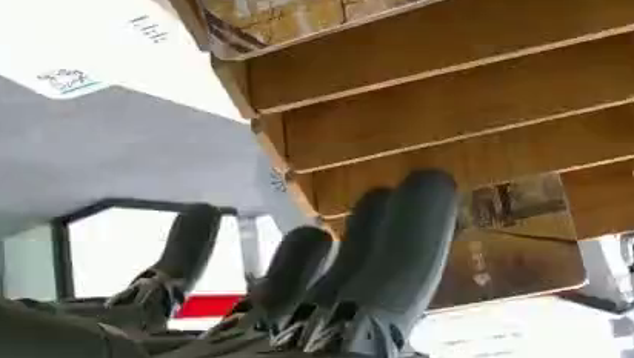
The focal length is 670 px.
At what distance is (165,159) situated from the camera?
116.92 inches

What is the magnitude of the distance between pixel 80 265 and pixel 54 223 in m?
0.305

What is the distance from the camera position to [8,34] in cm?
25.0

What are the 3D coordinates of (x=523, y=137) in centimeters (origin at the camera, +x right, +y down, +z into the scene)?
(6.8, -1.4, 22.0)

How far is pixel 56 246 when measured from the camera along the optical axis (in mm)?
3656

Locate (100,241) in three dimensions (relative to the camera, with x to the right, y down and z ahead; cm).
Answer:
(-114.4, 33.6, 351.8)

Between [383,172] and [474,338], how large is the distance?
23.248 ft

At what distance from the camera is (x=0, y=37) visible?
0.820 feet

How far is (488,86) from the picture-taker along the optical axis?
199 millimetres

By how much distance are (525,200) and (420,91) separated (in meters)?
0.056

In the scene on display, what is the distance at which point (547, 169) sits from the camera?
0.721 feet

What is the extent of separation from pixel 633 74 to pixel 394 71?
0.066 m

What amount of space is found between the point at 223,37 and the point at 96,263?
141.70 inches

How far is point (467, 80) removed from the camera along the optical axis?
7.94 inches

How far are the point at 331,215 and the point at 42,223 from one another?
3.836m

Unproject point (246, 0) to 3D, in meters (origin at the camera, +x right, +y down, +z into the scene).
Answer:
(-0.015, -0.038, 0.143)

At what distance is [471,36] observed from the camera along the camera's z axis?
179 millimetres

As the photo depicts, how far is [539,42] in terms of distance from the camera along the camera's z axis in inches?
6.74
